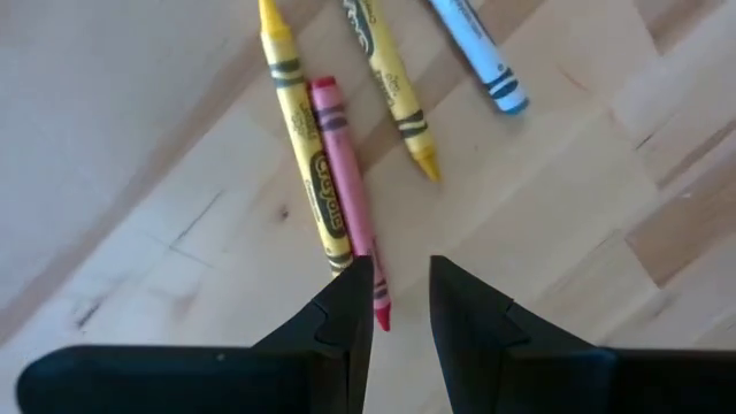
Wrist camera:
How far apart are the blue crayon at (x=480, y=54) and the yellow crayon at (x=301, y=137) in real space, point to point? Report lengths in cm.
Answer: About 5.8cm.
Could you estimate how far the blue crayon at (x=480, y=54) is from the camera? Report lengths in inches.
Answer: About 4.3in.
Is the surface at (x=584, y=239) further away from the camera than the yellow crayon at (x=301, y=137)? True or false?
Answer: True.
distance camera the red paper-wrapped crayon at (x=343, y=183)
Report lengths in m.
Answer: About 0.116m.
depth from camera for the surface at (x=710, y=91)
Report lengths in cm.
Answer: About 13.4cm.
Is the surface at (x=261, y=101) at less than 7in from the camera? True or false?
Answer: True.
